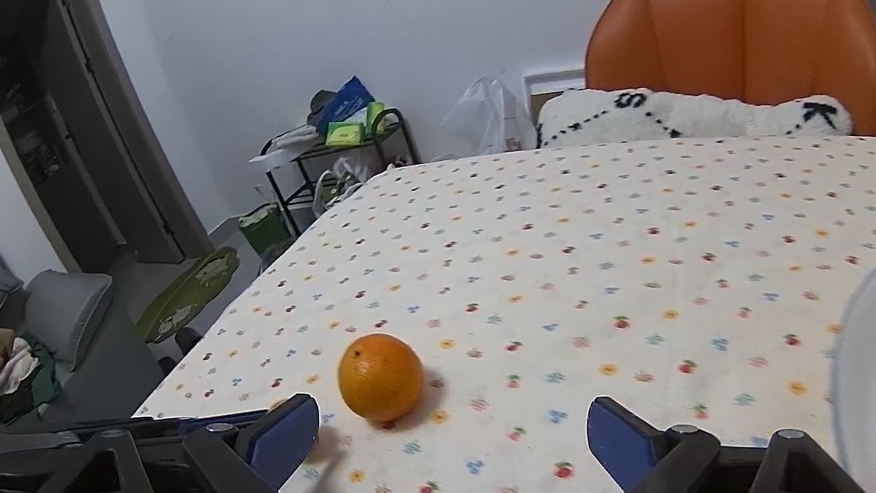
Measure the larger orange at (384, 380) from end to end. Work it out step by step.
True size ≈ 4.0 cm
Edge pixels: (342, 357), (418, 398)
Apparent size = √((418 - 342)² + (398 - 357)²) = 86 px
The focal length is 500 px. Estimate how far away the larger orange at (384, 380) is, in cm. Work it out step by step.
Depth = focal length × true size / apparent size = 500 × 4.0 / 86 = 23.3 cm
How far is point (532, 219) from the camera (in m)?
0.348
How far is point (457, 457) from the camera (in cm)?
20.4
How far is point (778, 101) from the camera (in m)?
0.552
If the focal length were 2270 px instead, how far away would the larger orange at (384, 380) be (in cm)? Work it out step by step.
Depth = focal length × true size / apparent size = 2270 × 4.0 / 86 = 105.6 cm
